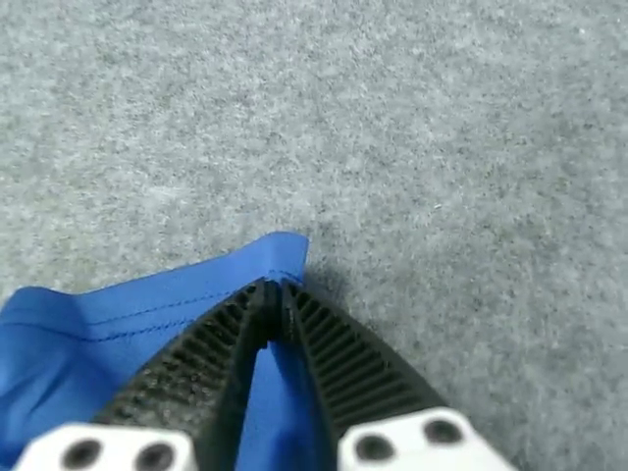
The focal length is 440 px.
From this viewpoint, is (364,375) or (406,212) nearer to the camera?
(364,375)

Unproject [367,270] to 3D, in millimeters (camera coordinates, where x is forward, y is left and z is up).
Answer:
(146, -19, -13)

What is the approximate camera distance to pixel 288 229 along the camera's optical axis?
15.3 cm

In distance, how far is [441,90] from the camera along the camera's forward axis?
0.549 feet

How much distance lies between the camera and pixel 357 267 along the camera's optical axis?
14.6cm

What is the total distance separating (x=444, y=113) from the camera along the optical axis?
16.4 cm

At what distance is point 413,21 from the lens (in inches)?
7.05

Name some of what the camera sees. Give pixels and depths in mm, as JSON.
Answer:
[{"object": "blue shirt", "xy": [119, 313], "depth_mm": 139}]

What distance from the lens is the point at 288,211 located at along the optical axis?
0.154m

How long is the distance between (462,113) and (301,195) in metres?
0.067

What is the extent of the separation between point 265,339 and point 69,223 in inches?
3.39

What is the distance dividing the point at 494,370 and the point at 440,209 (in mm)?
53

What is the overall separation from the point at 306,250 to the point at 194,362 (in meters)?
0.051

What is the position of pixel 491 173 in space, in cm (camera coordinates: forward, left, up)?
(15.5, -6.3, 2.0)

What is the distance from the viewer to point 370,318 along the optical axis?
0.141 metres

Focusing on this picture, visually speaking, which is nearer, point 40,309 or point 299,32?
point 40,309

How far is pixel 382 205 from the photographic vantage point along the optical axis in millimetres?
153
